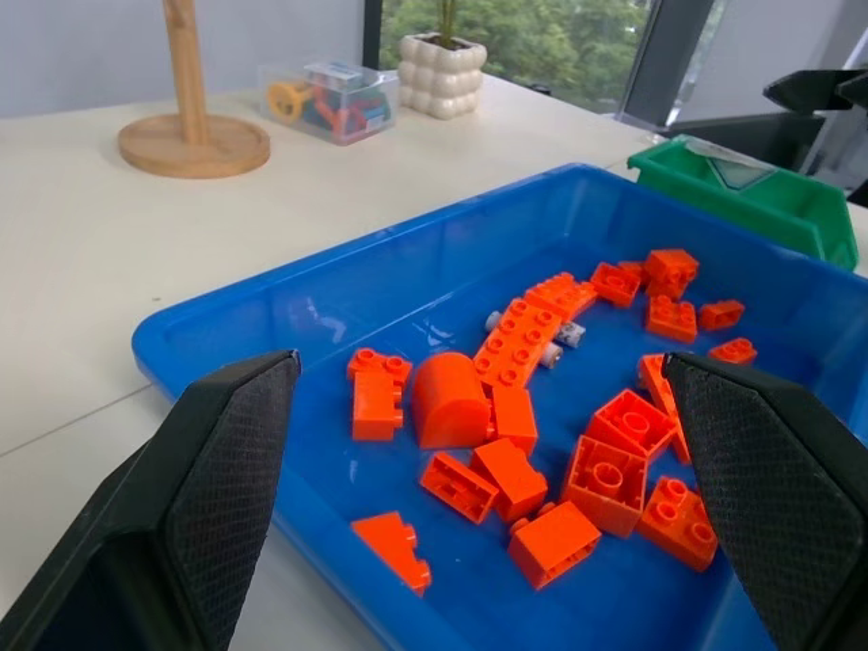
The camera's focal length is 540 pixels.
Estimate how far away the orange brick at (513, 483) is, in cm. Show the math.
Physical size ≈ 3.3 cm
Edges: (490, 443), (530, 510)
Size in the image = √((530 - 490)² + (510 - 443)²) = 78 px
Depth = focal length × physical size / size in the image = 540 × 3.3 / 78 = 22.8 cm
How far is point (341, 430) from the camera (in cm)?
25.1
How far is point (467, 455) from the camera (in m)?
0.249
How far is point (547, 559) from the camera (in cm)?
19.9
